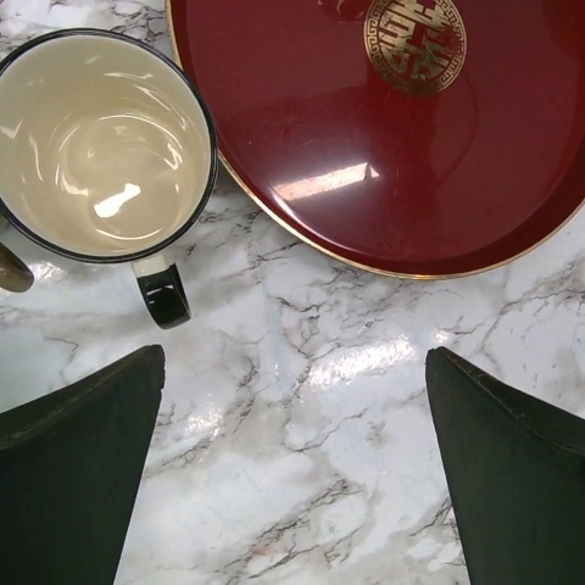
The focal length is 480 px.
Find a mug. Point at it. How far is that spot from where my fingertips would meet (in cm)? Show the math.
Where the fingertips would meet: at (293, 358), depth ≈ 14.9 cm
Mug: at (95, 139), depth ≈ 25.7 cm
Forward = object depth − fingertip depth = 25.7 − 14.9 = 10.8 cm
Right of the fingertips ≈ -11.2 cm
Down from the fingertips ≈ -10.5 cm
Straight-line distance = √(forward² + right² + down²) = √(10.8² + (-11.2)² + (-10.5)²) = 18.8 cm
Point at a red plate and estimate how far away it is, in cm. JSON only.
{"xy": [423, 137], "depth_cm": 30.5}
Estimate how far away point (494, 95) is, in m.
0.32
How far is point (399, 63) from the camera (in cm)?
29.7
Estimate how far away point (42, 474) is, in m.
0.08
